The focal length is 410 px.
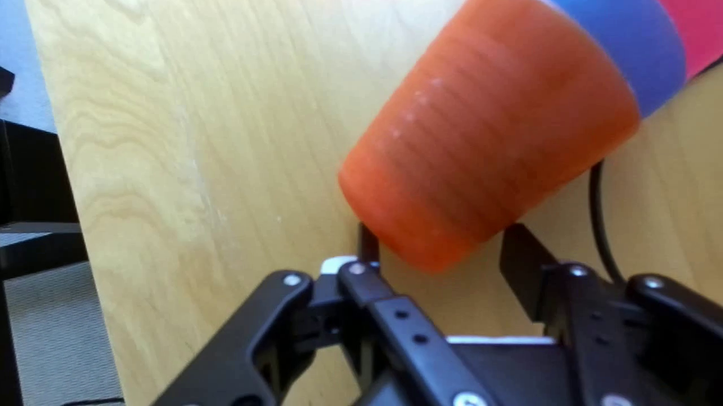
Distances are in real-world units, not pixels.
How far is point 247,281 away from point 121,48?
136mm

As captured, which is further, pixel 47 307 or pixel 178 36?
pixel 47 307

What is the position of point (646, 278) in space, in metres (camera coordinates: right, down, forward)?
(0.080, 0.021, 0.118)

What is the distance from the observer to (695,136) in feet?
0.581

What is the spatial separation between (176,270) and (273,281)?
0.358ft

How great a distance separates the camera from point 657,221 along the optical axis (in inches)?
6.98

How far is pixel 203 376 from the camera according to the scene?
83 millimetres

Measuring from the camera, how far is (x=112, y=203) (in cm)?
20.9

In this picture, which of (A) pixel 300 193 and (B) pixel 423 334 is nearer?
(B) pixel 423 334

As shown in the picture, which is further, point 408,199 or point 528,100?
point 408,199

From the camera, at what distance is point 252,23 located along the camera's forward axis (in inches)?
8.02

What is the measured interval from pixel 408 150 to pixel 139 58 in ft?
0.523

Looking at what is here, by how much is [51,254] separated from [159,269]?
883 millimetres

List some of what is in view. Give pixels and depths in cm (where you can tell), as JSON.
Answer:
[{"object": "counter", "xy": [187, 225], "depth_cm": 20.3}, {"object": "cable", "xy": [596, 213]}]

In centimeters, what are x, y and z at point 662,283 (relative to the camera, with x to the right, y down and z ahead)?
(8.3, 2.2, 11.6)

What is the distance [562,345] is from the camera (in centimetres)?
9.4

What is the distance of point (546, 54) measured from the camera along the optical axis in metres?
0.110

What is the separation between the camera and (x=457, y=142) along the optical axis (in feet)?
0.414
